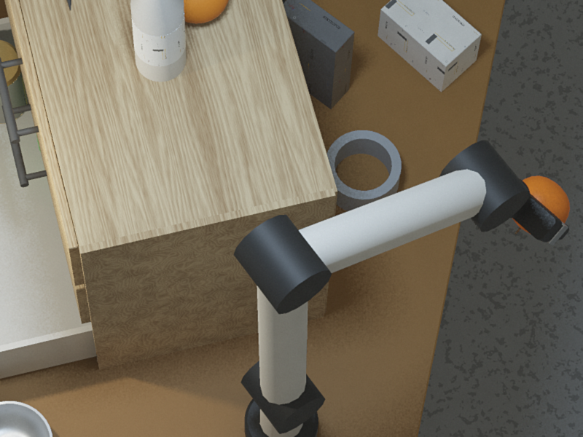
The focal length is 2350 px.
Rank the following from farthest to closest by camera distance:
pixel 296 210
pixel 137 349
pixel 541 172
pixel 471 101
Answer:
pixel 541 172 → pixel 471 101 → pixel 137 349 → pixel 296 210

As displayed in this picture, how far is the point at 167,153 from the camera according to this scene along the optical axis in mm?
2726

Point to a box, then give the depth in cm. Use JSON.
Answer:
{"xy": [430, 38], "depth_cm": 314.8}

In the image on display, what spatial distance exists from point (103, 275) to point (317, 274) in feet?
1.282

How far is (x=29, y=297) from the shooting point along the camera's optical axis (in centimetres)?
306.1

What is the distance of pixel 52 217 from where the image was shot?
3.107 m

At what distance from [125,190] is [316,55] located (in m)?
0.475

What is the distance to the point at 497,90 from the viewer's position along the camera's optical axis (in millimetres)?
4262

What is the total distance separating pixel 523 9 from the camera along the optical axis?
4329 mm

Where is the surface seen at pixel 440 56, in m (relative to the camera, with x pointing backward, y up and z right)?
(-3.138, 0.217, 0.199)

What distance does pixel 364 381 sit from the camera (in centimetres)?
303.8

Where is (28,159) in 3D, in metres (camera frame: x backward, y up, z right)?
(-3.139, 0.078, -0.352)

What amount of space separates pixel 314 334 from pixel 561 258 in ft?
3.818

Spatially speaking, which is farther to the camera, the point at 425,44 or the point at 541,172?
the point at 541,172

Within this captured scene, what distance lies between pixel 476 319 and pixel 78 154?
149.8cm

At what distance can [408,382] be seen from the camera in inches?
119.64

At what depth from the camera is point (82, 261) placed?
269.5 cm

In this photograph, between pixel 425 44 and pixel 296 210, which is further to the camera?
pixel 425 44
